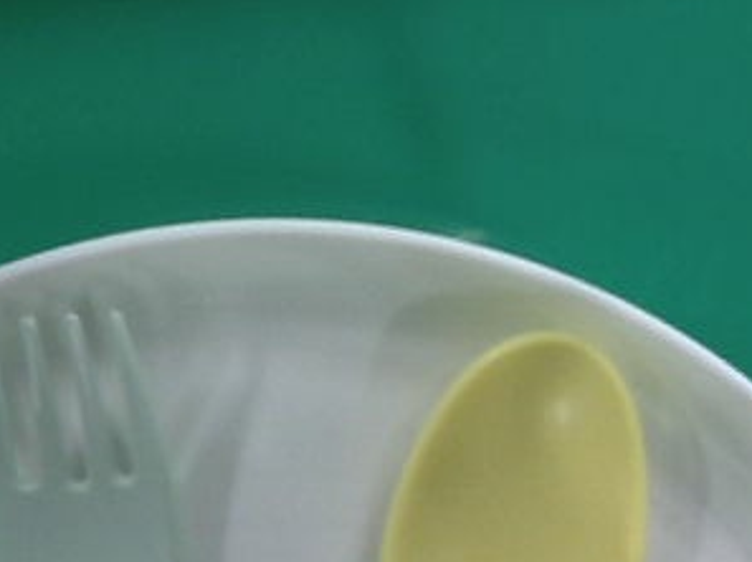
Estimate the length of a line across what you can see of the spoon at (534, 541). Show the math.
Actual size ≈ 3.4 cm
Endpoints: (384, 531), (647, 550)
Size in the image = √((647 − 384)² + (550 − 531)²) = 264 px
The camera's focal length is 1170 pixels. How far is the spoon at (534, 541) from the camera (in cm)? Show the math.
Distance from the camera = focal length × actual size / size in the image = 1170 × 3.4 / 264 = 15.1 cm
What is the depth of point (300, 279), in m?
0.15
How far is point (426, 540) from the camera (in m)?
0.15
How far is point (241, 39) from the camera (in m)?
0.16
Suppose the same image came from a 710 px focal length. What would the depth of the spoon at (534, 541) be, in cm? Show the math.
Distance from the camera = focal length × actual size / size in the image = 710 × 3.4 / 264 = 9.1 cm
